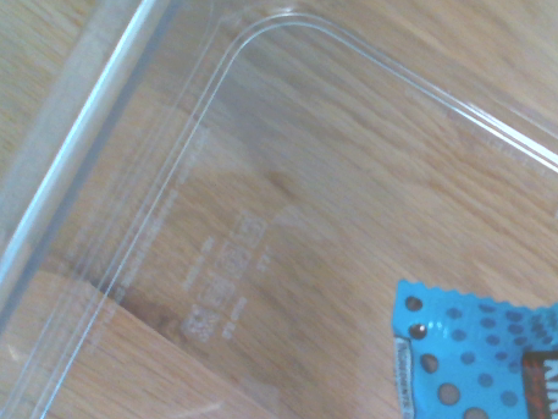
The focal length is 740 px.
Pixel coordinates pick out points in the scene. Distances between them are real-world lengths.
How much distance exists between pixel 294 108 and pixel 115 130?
0.049 meters

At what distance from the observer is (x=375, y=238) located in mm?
214

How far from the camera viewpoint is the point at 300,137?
8.18 inches

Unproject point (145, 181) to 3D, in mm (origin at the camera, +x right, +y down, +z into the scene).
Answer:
(-36, -8, 200)

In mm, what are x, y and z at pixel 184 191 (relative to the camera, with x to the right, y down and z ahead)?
(-26, -5, 202)

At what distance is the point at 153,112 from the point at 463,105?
9.0cm

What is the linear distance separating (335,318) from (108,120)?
8.3cm

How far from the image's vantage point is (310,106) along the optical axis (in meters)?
0.208

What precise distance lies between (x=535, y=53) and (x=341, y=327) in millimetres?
101

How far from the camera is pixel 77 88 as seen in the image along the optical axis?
0.638 ft

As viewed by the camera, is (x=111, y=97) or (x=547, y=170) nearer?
(x=111, y=97)

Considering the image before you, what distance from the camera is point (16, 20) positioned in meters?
0.191

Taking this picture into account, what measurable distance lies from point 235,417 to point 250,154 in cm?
7.3

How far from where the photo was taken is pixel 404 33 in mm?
212

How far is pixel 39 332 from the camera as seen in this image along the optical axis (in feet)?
0.649

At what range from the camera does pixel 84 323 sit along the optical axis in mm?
200

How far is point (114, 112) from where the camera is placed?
0.647 feet

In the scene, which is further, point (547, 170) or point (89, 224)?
point (547, 170)

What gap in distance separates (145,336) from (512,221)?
112 millimetres

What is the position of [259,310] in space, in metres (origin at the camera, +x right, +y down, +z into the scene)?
(-0.005, 0.028, 0.208)
